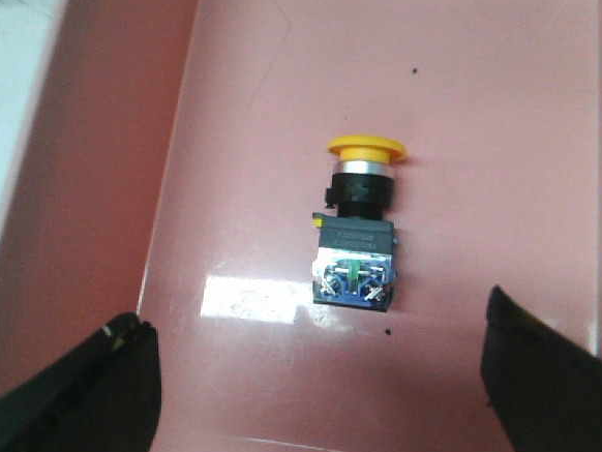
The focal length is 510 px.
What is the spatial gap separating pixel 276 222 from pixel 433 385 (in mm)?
109

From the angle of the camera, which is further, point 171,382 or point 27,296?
point 171,382

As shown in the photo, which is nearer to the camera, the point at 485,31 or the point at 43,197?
the point at 43,197

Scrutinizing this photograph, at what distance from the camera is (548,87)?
0.853ft

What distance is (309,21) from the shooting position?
0.925 feet

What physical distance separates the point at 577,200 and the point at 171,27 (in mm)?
225

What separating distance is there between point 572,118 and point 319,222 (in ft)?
0.465

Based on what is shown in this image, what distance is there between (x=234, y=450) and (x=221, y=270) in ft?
0.275

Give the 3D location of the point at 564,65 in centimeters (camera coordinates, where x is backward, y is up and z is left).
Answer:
(-26.1, 8.3, -13.6)

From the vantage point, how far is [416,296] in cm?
24.9

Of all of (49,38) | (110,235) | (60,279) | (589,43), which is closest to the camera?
(49,38)

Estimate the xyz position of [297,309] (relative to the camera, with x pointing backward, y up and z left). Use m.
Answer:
(-0.253, -0.041, 0.002)

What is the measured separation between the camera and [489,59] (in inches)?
10.48

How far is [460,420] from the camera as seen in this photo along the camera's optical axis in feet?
0.774

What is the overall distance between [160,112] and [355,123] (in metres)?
0.103

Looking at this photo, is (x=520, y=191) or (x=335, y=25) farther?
(x=335, y=25)

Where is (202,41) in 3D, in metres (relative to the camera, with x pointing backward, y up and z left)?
(-0.288, 0.105, 0.056)

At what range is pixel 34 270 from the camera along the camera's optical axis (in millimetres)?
191

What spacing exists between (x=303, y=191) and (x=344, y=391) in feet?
0.328

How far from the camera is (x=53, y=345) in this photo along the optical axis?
207 millimetres

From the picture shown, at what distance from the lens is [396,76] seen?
270 mm

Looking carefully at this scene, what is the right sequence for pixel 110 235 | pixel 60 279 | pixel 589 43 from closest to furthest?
pixel 60 279, pixel 110 235, pixel 589 43

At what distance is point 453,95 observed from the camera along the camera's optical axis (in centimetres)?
26.5
